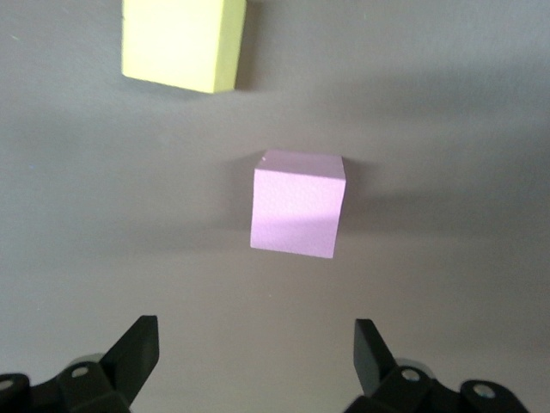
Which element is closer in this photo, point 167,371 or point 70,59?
point 70,59

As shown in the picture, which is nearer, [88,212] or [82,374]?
[82,374]

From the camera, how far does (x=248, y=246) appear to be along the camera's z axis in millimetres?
312

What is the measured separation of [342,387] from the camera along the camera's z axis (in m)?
0.366

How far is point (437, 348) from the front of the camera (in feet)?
1.090

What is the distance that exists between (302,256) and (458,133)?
16.4 cm

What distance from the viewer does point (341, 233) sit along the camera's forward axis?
0.297m

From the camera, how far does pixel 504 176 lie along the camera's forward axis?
0.263 metres

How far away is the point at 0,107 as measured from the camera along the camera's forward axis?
28.7cm

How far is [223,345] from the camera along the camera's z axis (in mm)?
361

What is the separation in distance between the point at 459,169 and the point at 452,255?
0.079m

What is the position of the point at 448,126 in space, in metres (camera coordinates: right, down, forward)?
(0.131, -0.064, 0.254)

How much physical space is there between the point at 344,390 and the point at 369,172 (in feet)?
0.817

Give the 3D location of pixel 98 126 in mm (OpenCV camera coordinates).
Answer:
(-154, -71, 284)

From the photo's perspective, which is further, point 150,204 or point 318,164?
point 150,204

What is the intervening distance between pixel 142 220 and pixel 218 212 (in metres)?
0.076

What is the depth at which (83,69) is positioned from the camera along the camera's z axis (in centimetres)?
26.7

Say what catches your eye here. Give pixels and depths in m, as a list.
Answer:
- loose pink block (298,215): 0.228 m
- loose yellow block (180,43): 0.197 m
